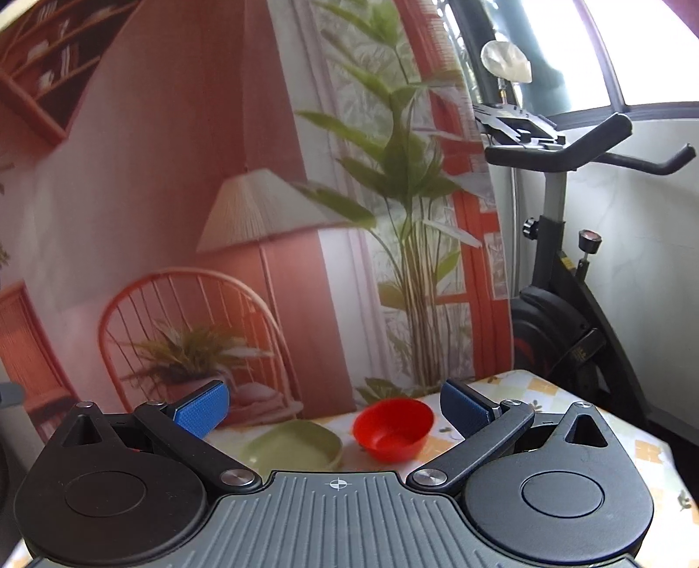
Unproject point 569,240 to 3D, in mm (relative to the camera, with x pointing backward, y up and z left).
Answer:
(-633, 158, -575)

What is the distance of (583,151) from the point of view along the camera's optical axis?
0.944ft

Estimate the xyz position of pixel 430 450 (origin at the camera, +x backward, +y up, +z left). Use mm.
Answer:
(-424, -209, -139)

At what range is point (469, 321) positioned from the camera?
26.38 inches

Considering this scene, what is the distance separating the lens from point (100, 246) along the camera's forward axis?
50.6 centimetres

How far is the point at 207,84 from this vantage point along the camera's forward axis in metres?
0.47

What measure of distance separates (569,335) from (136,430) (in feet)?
2.55

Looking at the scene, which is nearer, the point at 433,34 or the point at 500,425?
the point at 500,425

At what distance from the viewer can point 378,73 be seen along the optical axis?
0.53m

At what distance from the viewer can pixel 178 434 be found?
72 millimetres

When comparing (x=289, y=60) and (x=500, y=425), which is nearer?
(x=500, y=425)

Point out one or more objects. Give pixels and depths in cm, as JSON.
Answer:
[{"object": "green plate", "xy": [294, 450], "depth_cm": 48.4}, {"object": "exercise bike", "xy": [564, 271], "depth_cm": 59.3}]

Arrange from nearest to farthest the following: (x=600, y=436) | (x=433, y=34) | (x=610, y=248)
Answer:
1. (x=600, y=436)
2. (x=433, y=34)
3. (x=610, y=248)

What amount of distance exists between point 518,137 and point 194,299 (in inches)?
28.92

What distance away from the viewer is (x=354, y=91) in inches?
20.79

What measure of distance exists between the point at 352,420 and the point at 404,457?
0.513 feet

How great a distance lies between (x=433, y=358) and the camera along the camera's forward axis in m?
0.69

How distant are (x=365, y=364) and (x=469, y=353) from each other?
0.24 m
